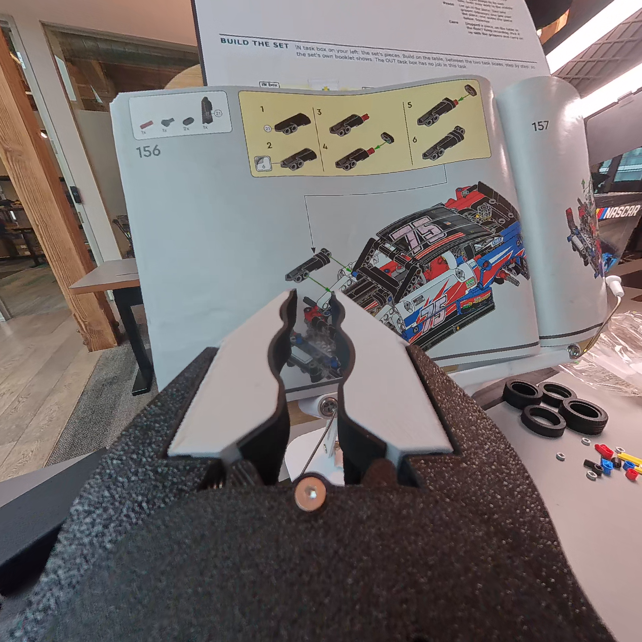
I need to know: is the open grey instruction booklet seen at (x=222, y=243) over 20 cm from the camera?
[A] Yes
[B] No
[B]
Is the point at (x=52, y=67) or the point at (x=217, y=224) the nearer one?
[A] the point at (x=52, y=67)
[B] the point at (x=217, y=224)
[B]
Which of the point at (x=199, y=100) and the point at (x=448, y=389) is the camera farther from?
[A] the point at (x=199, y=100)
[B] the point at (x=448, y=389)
[A]
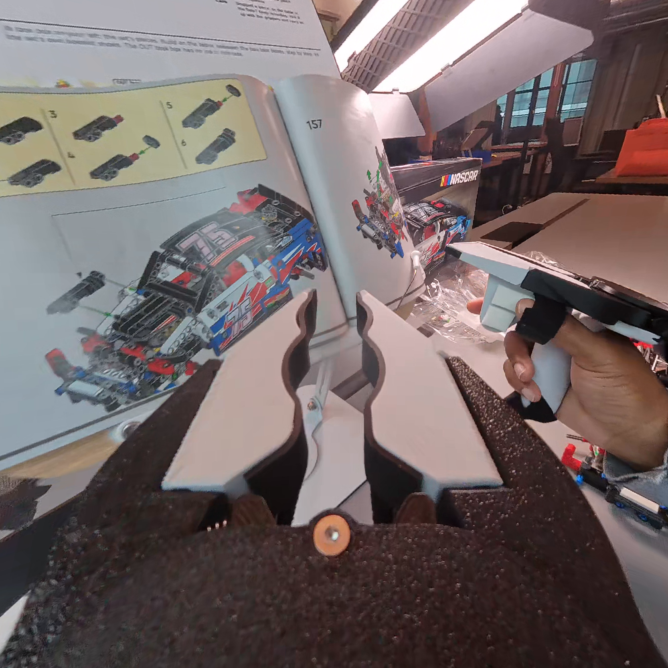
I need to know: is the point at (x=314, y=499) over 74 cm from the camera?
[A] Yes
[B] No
[B]
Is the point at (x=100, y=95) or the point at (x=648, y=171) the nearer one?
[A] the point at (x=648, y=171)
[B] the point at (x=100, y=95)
[B]
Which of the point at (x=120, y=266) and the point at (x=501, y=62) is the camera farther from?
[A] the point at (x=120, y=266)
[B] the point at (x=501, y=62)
[B]
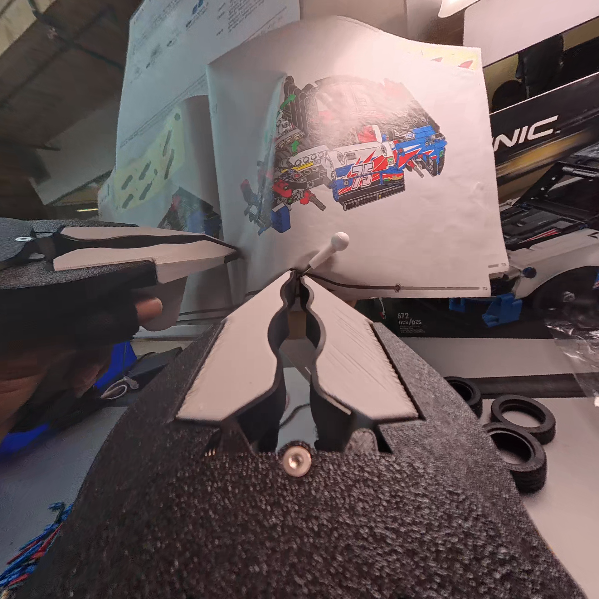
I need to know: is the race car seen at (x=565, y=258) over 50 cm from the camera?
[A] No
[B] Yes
[A]
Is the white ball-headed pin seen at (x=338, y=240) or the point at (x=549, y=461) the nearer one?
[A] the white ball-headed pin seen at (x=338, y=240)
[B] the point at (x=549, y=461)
[A]
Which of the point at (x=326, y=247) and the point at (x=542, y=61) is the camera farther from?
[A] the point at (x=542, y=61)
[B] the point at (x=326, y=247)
[A]
